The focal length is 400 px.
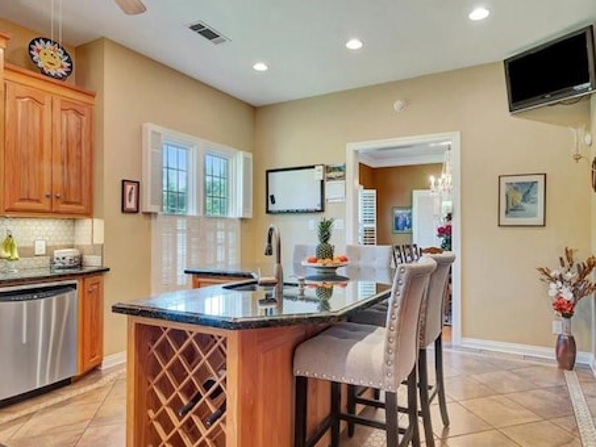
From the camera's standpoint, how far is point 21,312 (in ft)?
9.74

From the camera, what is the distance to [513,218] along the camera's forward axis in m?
3.85

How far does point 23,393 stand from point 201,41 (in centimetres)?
319

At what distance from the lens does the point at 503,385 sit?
9.93ft

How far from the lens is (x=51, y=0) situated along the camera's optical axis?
3.16m

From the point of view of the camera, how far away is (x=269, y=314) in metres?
1.51

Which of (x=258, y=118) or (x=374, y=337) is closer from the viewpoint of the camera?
(x=374, y=337)

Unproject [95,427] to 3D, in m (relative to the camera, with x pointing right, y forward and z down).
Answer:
(-1.26, 2.58, 1.28)

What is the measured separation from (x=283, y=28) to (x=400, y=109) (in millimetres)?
1720

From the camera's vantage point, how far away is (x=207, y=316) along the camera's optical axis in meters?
1.49

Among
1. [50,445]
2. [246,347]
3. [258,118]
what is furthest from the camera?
[258,118]

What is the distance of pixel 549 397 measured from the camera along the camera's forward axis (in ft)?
9.13

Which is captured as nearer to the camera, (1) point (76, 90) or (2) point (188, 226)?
(1) point (76, 90)

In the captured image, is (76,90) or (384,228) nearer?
(76,90)

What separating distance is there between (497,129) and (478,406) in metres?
2.71

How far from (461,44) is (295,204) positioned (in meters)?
2.67

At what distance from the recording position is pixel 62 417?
8.99 feet

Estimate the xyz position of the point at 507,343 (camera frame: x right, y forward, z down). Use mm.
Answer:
(2124, 3847, 1218)

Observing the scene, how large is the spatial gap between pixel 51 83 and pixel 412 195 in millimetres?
6431

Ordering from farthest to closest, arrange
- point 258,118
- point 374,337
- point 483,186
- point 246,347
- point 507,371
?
point 258,118
point 483,186
point 507,371
point 374,337
point 246,347

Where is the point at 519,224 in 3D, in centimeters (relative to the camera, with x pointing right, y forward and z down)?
(223, 382, 1)

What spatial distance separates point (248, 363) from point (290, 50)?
321cm

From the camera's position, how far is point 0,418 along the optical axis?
9.02ft
